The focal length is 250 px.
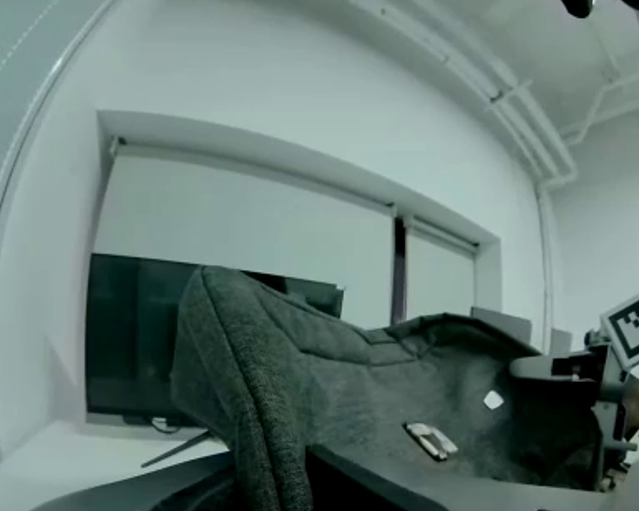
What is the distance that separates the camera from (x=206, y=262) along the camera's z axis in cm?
84.4

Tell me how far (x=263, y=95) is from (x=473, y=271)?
162.4 cm

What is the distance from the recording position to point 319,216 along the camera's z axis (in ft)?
3.615

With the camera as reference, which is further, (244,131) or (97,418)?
(244,131)

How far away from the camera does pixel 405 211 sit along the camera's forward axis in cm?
137.5

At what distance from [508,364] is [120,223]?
107.7 cm

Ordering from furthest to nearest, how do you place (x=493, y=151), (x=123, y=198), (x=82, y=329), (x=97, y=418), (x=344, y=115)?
(x=493, y=151) > (x=344, y=115) > (x=123, y=198) > (x=82, y=329) > (x=97, y=418)

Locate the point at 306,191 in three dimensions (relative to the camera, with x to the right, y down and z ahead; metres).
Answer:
(-0.054, -0.276, 1.103)

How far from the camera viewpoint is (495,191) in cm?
167.0

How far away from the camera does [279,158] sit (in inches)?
40.08

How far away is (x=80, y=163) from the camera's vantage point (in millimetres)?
611

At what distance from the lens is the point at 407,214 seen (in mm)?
1405

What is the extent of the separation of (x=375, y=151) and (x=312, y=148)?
32.0 centimetres

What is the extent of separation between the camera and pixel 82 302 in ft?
2.101

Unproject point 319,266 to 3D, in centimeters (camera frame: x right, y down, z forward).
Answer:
(0.1, 4.3, 104.5)

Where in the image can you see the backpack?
(246, 395)

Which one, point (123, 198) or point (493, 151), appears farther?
point (493, 151)

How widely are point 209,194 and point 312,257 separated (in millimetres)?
471
